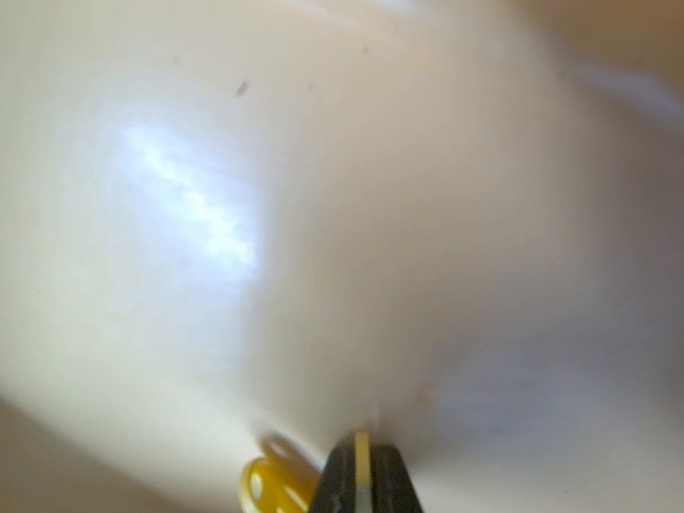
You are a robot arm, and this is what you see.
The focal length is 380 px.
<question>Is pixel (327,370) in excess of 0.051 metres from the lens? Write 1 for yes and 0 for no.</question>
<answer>1</answer>
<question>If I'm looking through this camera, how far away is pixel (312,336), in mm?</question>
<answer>Approximately 85 millimetres</answer>
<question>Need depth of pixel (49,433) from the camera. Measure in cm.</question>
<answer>Approximately 9.8 centimetres</answer>
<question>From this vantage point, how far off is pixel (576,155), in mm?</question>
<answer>Approximately 65 millimetres</answer>
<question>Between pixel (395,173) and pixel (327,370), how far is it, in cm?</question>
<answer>Approximately 4.6 centimetres</answer>
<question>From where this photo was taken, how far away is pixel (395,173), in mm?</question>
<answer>Approximately 67 millimetres</answer>
